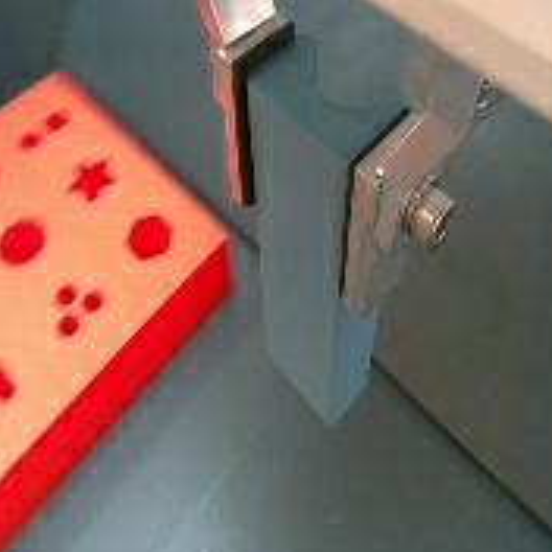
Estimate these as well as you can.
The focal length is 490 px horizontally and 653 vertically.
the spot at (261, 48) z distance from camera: 130 mm
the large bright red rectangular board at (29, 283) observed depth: 353 mm
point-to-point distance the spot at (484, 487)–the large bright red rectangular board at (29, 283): 341 mm
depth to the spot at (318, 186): 124 mm
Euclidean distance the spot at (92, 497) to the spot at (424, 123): 307 mm
